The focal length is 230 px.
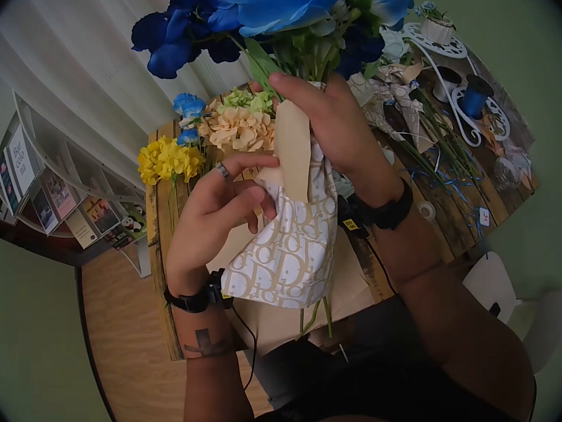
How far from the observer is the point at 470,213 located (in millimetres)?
385

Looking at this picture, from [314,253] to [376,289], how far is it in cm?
24.7

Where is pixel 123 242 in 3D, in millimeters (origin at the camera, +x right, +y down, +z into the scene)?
(-982, 195, 1140)

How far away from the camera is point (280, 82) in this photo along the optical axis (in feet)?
0.58

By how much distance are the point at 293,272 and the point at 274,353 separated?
41.2 centimetres

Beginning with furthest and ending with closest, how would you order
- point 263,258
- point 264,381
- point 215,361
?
point 264,381
point 215,361
point 263,258

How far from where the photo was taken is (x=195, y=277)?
0.25 meters

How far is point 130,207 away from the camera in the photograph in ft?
3.43

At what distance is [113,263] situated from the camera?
1377 millimetres

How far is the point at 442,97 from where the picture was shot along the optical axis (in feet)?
1.66

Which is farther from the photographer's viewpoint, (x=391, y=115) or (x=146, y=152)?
(x=146, y=152)

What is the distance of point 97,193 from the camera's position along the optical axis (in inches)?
30.45

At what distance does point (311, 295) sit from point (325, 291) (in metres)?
0.03

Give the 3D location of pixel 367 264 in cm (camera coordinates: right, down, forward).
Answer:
(17.3, 10.7, 41.8)

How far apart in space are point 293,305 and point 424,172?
1.416 feet

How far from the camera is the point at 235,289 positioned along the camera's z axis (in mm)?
270

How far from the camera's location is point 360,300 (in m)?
0.39

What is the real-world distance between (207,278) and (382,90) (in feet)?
2.04

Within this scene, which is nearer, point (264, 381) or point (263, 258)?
point (263, 258)

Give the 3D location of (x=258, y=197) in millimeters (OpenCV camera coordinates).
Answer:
(-23, -14, 232)

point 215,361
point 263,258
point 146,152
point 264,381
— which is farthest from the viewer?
point 146,152

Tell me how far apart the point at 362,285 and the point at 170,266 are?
0.34m

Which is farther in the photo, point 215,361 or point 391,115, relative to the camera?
point 391,115
